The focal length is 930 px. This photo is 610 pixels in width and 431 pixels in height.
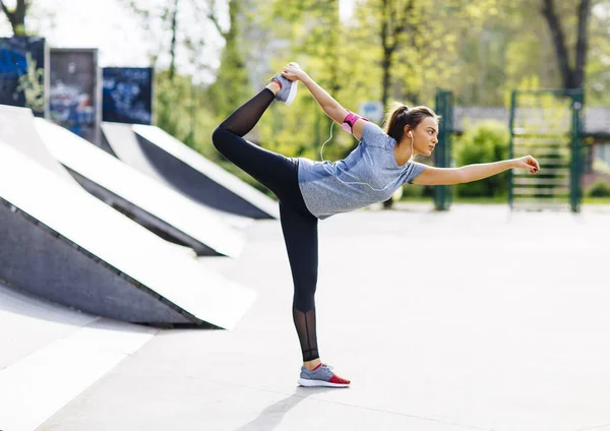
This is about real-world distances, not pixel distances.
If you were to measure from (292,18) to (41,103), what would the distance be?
14.7 meters

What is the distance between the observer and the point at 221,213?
18203 mm

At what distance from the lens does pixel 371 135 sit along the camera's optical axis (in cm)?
490

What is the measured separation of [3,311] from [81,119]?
41.3 ft

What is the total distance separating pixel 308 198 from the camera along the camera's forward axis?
16.3ft

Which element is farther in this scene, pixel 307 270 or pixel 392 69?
pixel 392 69

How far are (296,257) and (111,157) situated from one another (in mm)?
8634

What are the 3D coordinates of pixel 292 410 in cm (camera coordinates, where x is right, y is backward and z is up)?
(-6, -463, -97)

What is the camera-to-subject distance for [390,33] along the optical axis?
90.7 ft

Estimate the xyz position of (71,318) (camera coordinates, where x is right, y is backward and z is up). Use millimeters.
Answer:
(-1573, -6266, -696)

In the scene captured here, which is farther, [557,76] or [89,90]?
[557,76]

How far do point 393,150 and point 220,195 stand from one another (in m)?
13.6

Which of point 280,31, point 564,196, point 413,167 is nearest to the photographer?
point 413,167

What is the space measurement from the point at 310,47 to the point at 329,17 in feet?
4.67

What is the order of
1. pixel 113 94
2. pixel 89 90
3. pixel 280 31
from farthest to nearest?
pixel 280 31, pixel 113 94, pixel 89 90

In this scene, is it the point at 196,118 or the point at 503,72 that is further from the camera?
the point at 503,72

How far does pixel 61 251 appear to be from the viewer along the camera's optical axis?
644 centimetres

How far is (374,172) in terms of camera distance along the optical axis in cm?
486

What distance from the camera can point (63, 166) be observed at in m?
10.9

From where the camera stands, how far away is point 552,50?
2301 inches

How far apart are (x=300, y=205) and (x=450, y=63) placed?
175 ft

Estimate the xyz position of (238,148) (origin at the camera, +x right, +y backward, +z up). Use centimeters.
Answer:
(-35, -489, 35)

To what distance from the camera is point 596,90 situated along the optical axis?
6975 centimetres
